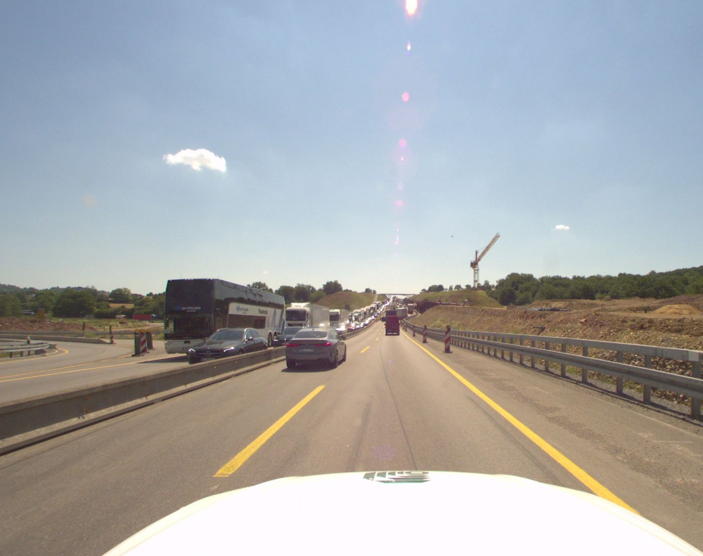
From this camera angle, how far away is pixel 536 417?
606 cm

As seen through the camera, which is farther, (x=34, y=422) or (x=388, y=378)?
(x=388, y=378)

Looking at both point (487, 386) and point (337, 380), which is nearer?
point (487, 386)

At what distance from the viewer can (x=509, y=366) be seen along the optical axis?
46.8ft

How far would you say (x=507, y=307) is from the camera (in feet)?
170

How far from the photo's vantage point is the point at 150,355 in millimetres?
24643

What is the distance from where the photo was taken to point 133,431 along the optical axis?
609 centimetres

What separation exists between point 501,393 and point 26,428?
8031mm

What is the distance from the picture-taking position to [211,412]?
7224 mm

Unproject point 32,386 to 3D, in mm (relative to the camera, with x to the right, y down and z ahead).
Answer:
(-8552, 2958, 11508)

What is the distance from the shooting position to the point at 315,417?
21.8 feet

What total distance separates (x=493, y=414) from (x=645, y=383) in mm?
3265

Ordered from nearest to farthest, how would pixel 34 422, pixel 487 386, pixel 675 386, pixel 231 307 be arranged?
1. pixel 34 422
2. pixel 675 386
3. pixel 487 386
4. pixel 231 307

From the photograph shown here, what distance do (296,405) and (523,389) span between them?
524 centimetres

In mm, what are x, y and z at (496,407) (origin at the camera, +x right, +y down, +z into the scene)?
(2647, 2327, 6886)

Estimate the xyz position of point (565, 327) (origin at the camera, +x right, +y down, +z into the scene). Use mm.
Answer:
(15045, 3387, 26447)

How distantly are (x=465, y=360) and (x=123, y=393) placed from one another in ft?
42.5

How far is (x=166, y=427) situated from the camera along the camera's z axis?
247 inches

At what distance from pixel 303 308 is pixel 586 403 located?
1489 inches

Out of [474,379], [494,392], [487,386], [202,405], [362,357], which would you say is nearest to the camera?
[202,405]

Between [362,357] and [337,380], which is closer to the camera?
[337,380]

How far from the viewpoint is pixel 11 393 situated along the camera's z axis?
1016cm

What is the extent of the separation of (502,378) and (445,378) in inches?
64.7
